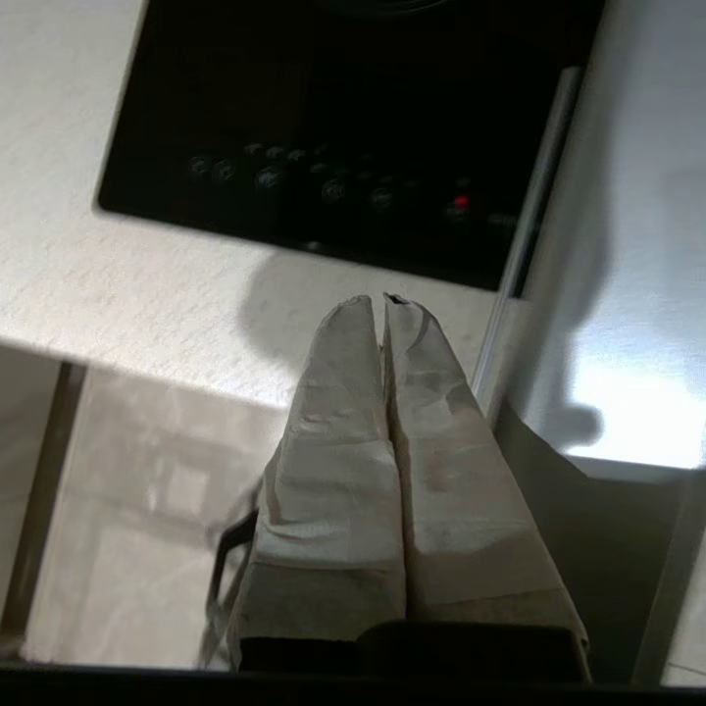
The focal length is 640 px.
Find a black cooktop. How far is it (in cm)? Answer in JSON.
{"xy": [328, 128], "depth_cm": 39.7}
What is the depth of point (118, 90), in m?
0.438
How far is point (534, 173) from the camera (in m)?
0.365
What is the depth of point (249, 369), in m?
0.404
